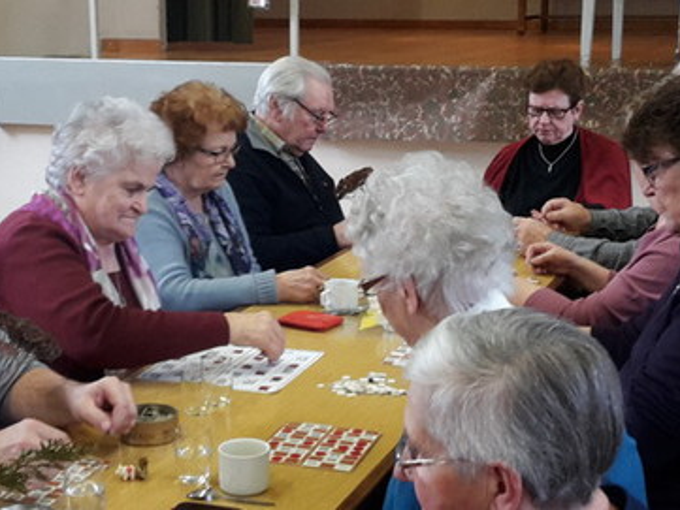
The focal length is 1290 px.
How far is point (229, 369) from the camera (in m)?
2.693
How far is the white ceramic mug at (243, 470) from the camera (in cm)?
201.4
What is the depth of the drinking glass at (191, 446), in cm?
211.3
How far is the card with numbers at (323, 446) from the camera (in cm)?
222.1
